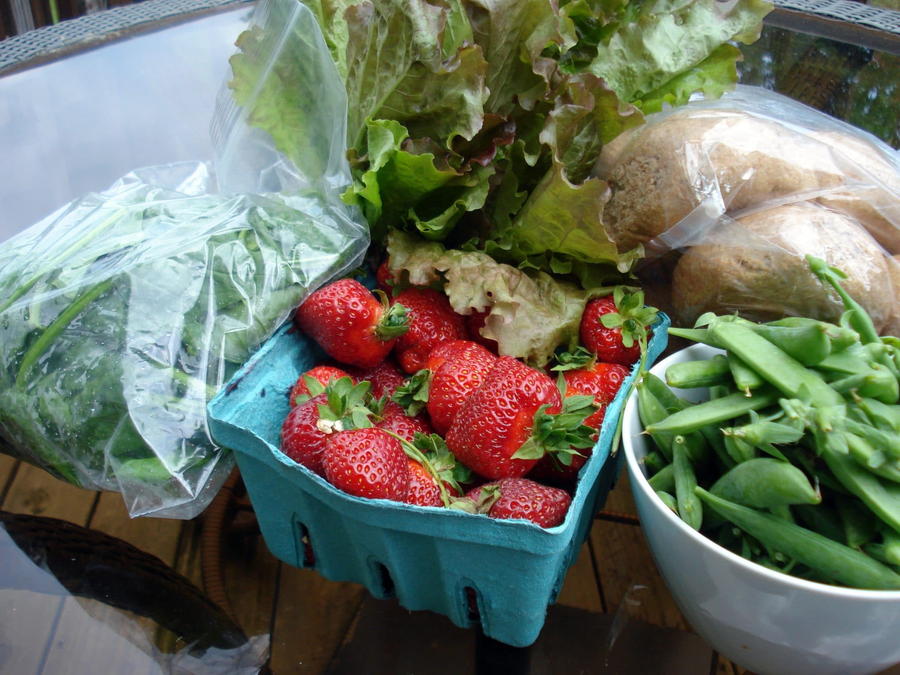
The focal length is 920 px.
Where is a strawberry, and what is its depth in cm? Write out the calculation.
Position in the image: (517, 421)
Opposite edges: (446, 437), (592, 405)
Apparent span = sqrt((592 - 446)**2 + (437 - 405)**2) = 149 px
Actual span ~ 5.6 cm
Depth = focal length * actual span / apparent span = 920 * 5.6 / 149 = 34.6 cm
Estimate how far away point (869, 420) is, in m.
0.310
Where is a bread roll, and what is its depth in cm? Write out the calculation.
Position in the image: (707, 170)
Opposite edges: (612, 190), (826, 145)
Apparent span = sqrt((826 - 612)**2 + (190 - 145)**2) = 219 px
Actual span ~ 9.7 cm
Depth = focal length * actual span / apparent span = 920 * 9.7 / 219 = 40.7 cm
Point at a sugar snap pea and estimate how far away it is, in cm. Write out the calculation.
Position in the image: (714, 411)
Opposite edges: (649, 431), (777, 393)
Apparent span = sqrt((777 - 649)**2 + (431 - 393)**2) = 134 px
Actual span ~ 4.8 cm
Depth = focal length * actual span / apparent span = 920 * 4.8 / 134 = 33.0 cm
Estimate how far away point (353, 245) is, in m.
0.428
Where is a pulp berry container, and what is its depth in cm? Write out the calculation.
Position in the image: (403, 530)
Opposite edges: (212, 433), (561, 573)
Apparent span = sqrt((561 - 212)**2 + (573 - 433)**2) = 376 px
Actual span ~ 14.5 cm
Depth = focal length * actual span / apparent span = 920 * 14.5 / 376 = 35.5 cm
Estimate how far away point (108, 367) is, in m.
0.368
